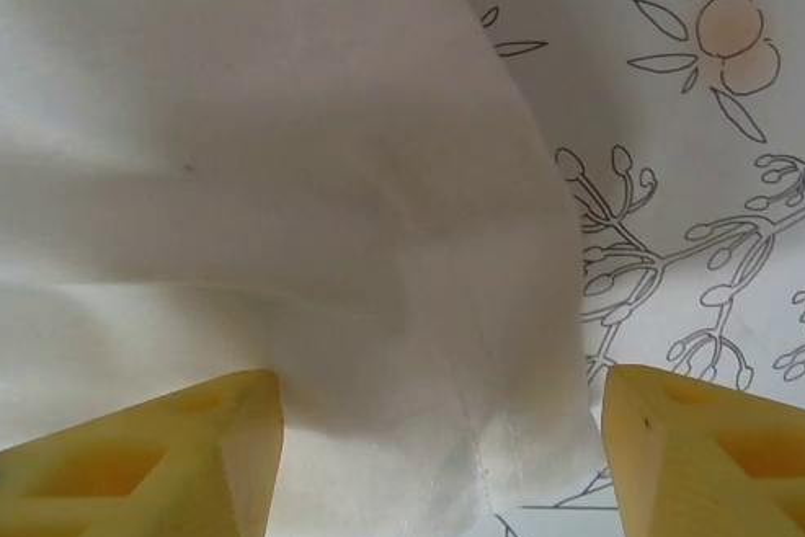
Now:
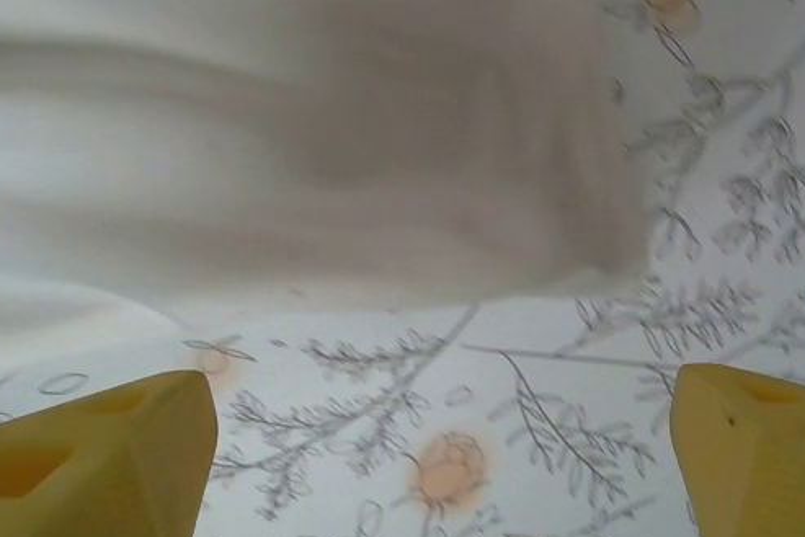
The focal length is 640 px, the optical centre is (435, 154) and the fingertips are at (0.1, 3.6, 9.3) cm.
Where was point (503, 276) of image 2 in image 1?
[459, 426]
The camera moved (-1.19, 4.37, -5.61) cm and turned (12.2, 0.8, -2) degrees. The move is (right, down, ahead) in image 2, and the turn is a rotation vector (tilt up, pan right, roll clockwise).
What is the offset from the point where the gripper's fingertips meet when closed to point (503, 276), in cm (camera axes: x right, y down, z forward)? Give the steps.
In image 1: (459, 426)
Lens distortion: small
Corrected for the turn = (459, 426) rotated by (-12.2, -0.8, 2) degrees = (439, 606)
Parallax in y = 606 - 276 = 330 px
Pixels from centre = 606 - 154 = 452 px
Depth = (focal length * move down - pixels from centre * move ahead) / parallax = (640 * 4.37 - 452 * (-5.61)) / 330 = (2796.8 - (-2535.72)) / 330 = 5332.52 / 330 = 16.2 cm
Right of the camera = (x - centre x) * depth / focal length = (503 - 435) * 16.2 / 640 = 1.7 cm
Down from the camera = (y - centre y) * depth / focal length = (276 - 154) * 16.2 / 640 = 3.1 cm
From the fingertips = (right, down, depth) - fingertips = (1.7, 3.1, 16.2) - (0.1, 3.6, 9.3) = (1.6, -0.5, 6.9) cm
Between the fingers? no
